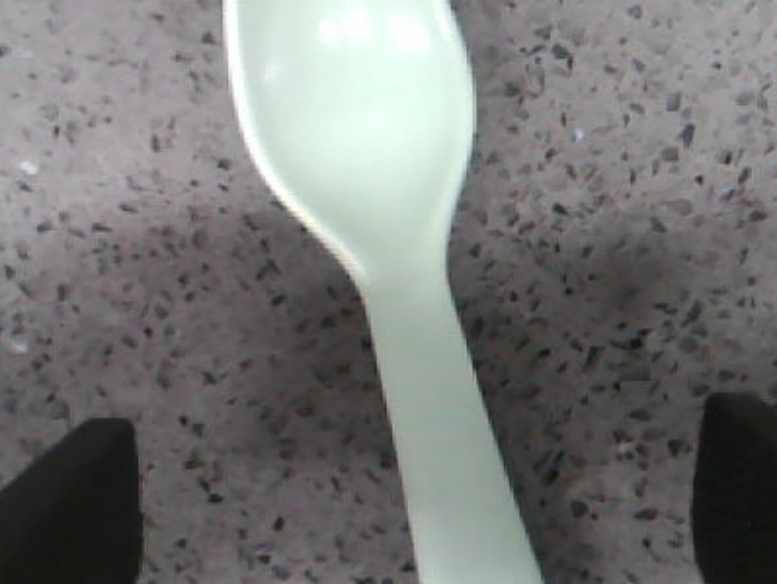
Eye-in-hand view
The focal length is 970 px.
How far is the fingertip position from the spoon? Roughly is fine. ~0.06 metres
